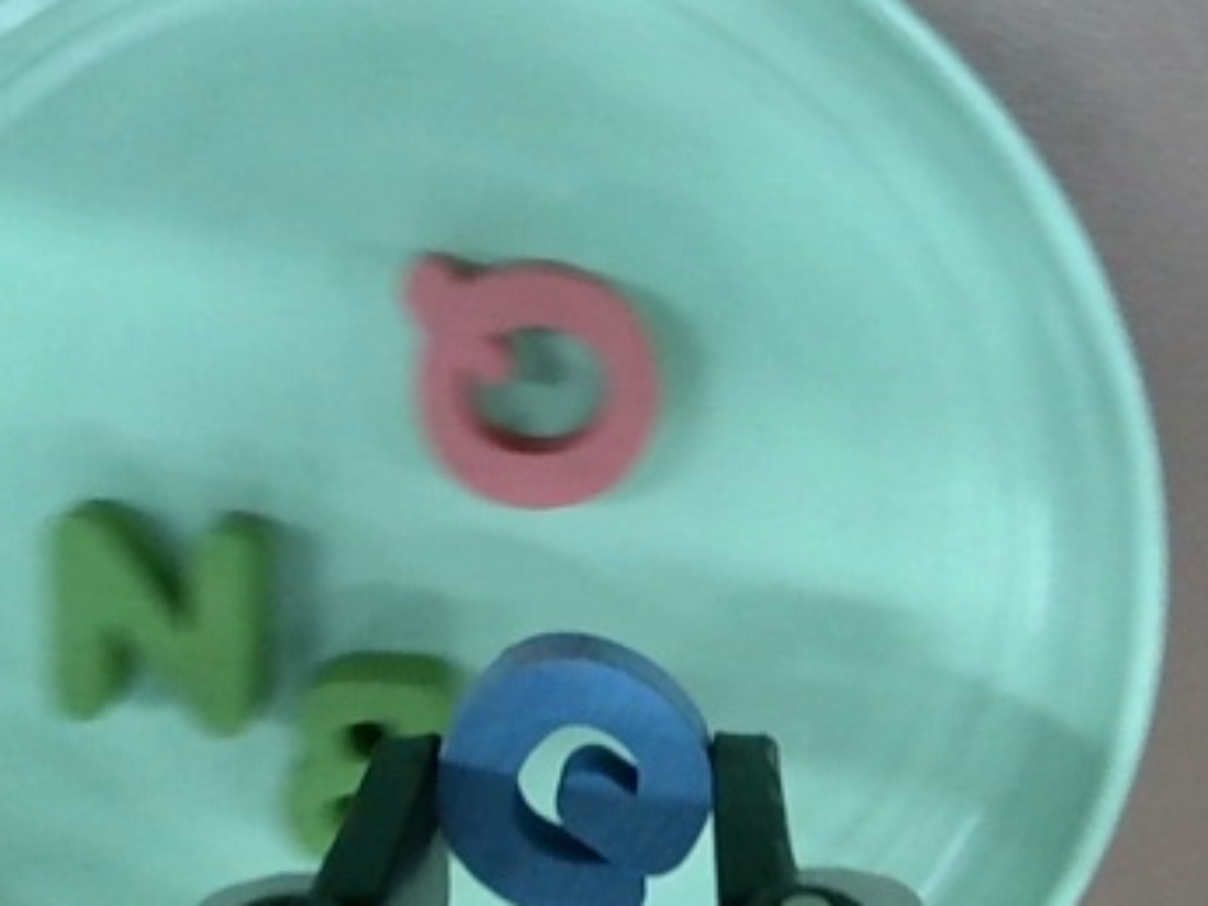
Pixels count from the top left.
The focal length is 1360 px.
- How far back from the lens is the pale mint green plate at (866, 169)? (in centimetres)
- Its depth is about 17.1 cm.
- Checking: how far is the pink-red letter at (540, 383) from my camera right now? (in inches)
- Estimated at 7.2 in.
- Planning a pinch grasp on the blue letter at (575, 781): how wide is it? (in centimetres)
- I'd put it at 2.9 cm.
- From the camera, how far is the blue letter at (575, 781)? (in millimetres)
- Roughly 149 mm from the viewpoint.
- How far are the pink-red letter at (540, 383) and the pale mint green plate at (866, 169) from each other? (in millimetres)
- Looks like 52 mm.
